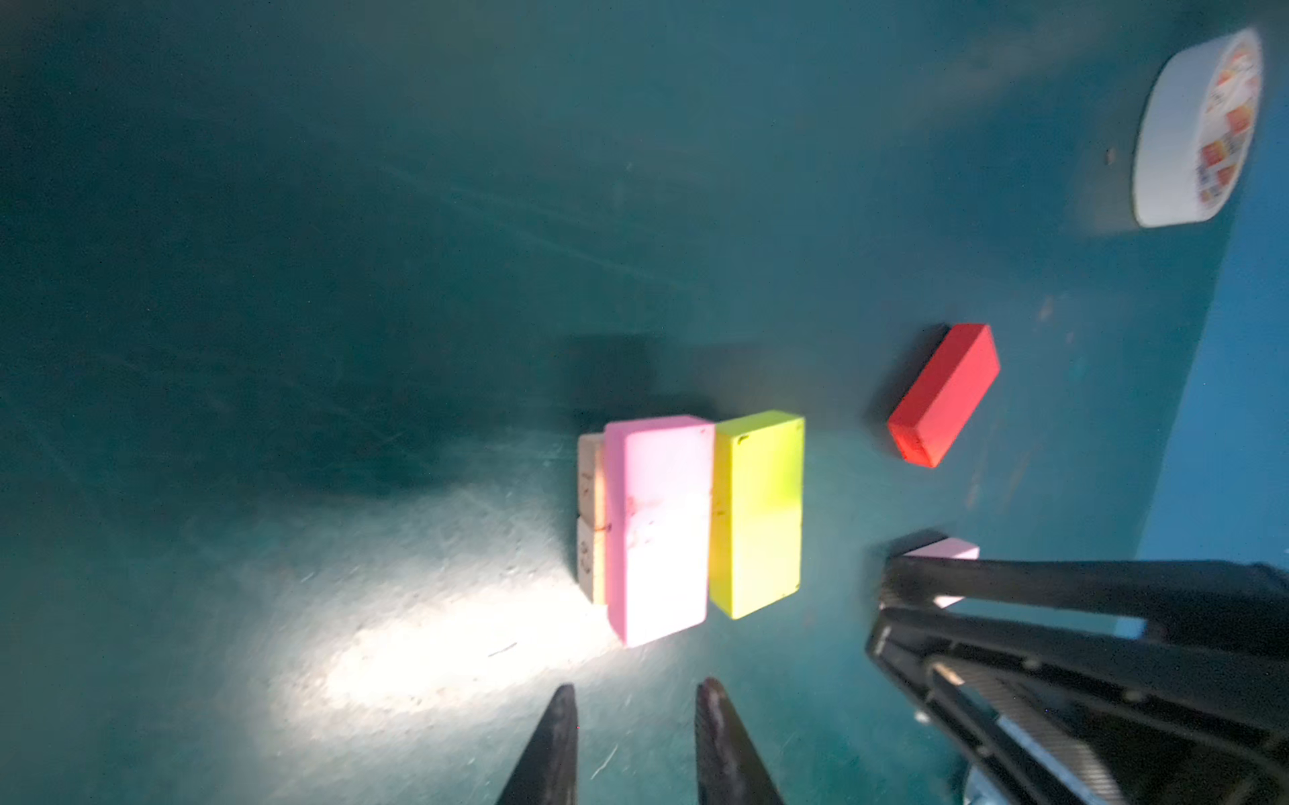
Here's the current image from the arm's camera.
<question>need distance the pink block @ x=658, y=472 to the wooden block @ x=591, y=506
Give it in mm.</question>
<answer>25 mm.</answer>
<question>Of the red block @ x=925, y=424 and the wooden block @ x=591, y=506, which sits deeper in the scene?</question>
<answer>The red block.</answer>
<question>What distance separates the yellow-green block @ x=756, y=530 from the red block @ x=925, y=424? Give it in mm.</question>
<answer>113 mm.</answer>
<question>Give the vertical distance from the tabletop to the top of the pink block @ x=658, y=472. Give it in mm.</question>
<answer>29 mm.</answer>
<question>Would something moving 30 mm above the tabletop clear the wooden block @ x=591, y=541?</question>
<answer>Yes.</answer>
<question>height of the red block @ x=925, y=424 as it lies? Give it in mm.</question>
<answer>16 mm.</answer>
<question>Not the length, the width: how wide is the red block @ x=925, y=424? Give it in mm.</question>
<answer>33 mm.</answer>
